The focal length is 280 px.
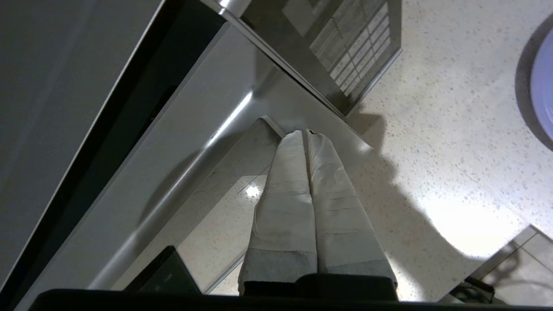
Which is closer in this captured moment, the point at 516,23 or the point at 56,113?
the point at 56,113

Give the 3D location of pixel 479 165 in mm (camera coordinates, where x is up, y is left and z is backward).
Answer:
(-11, -228, -310)

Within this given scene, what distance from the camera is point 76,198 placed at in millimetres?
136

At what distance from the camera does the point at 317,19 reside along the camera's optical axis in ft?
0.48

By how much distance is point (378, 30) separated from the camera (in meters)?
0.22

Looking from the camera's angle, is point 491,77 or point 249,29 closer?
point 249,29

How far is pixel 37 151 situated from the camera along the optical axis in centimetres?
14.0

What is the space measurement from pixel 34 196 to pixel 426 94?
1.221 feet

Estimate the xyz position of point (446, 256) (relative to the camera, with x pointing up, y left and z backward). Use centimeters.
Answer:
(-11.6, -19.5, -31.8)

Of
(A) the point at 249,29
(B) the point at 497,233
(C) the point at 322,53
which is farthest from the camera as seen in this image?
(B) the point at 497,233

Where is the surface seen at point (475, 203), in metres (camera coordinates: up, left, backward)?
(-0.054, -0.223, -0.310)

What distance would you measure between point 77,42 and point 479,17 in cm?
39.2

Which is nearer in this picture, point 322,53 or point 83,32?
point 83,32

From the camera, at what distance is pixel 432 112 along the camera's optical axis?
0.33 metres

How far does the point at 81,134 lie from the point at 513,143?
0.39 meters

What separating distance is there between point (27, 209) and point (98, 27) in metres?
0.10

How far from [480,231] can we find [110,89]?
37.0cm

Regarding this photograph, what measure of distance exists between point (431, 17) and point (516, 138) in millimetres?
170

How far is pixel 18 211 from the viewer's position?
0.474 feet

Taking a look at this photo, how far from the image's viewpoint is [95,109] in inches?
4.89

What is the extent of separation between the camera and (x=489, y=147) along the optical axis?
30.8cm

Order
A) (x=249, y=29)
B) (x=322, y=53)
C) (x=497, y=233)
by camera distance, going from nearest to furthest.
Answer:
1. (x=249, y=29)
2. (x=322, y=53)
3. (x=497, y=233)

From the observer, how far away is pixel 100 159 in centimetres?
13.2
